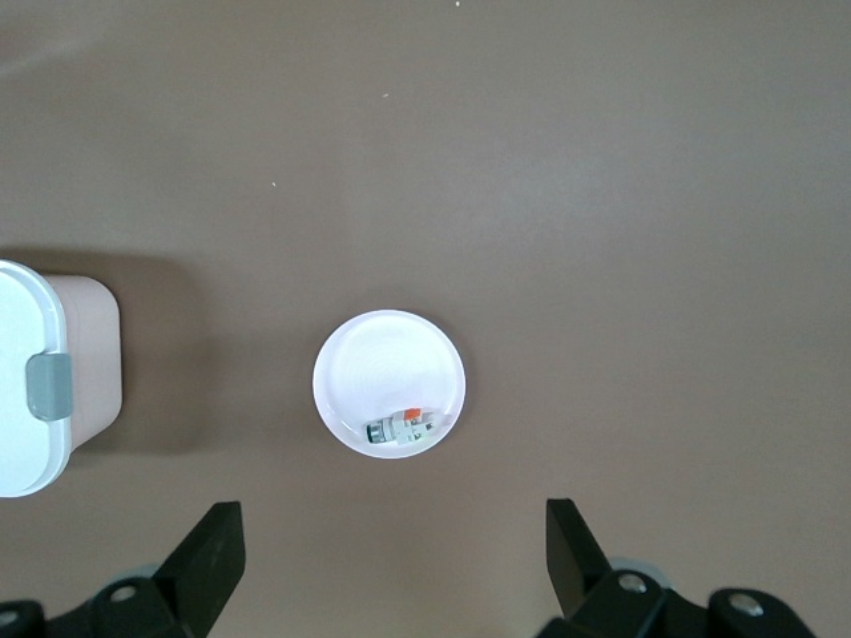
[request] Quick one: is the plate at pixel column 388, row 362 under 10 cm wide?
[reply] No.
